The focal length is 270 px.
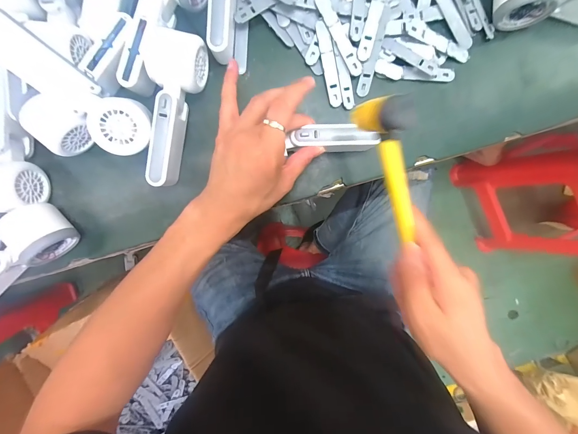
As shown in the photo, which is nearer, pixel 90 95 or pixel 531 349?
pixel 90 95

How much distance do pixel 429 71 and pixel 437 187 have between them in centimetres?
91.5

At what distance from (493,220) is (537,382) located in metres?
0.604

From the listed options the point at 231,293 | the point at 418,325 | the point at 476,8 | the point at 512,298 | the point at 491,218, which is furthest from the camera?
the point at 512,298

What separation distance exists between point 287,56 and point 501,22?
258 millimetres

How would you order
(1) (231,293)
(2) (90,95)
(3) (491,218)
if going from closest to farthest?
(2) (90,95)
(1) (231,293)
(3) (491,218)

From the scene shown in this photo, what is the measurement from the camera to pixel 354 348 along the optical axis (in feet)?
1.060

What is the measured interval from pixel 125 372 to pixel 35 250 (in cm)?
16.8

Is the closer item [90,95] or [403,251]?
[403,251]

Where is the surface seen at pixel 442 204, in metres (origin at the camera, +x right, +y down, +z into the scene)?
(0.641, -0.052, 1.139)

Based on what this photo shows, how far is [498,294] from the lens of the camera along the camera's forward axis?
1.122m

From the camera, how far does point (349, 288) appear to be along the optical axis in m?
0.489

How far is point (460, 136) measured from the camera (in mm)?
349

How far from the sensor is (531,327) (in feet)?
3.683

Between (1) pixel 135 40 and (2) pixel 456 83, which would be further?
(2) pixel 456 83

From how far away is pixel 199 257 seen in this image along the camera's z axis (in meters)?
0.273

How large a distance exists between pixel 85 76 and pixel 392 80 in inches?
13.24

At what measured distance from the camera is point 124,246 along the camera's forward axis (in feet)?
1.171

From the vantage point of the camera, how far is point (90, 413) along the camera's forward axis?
230mm

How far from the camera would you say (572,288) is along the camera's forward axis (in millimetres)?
1142

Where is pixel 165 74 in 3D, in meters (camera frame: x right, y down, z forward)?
(-0.133, -0.154, 0.294)

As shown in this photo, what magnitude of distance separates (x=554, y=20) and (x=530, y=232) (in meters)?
1.125

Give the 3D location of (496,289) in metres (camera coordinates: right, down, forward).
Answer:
(0.856, 0.300, 1.123)
